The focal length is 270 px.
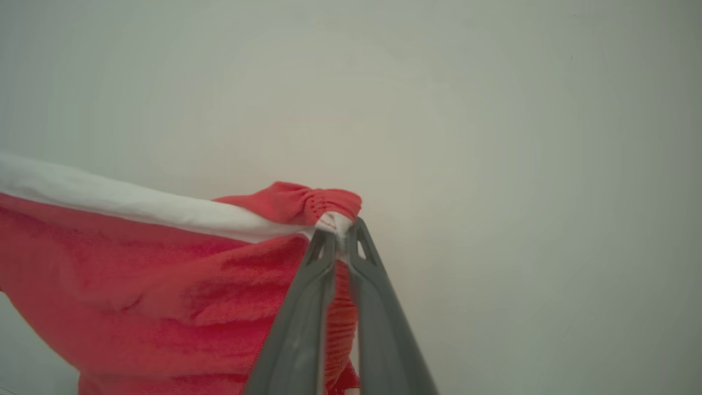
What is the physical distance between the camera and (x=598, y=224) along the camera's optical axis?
0.763ft

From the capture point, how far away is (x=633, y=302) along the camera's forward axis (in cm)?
23.3

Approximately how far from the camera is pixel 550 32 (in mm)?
245

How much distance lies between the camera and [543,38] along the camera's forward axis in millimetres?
246

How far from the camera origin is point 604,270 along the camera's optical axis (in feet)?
0.787

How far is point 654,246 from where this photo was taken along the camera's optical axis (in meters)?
0.207

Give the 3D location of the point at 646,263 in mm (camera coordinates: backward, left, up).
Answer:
(-215, -248, -38)

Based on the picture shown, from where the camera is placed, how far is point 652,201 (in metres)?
0.204

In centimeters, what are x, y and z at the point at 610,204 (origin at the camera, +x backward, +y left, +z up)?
(-22.6, -22.5, 1.1)

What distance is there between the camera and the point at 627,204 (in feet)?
0.716

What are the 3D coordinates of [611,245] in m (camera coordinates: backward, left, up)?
(-0.230, -0.230, -0.024)

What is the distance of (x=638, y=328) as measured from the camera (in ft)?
0.783
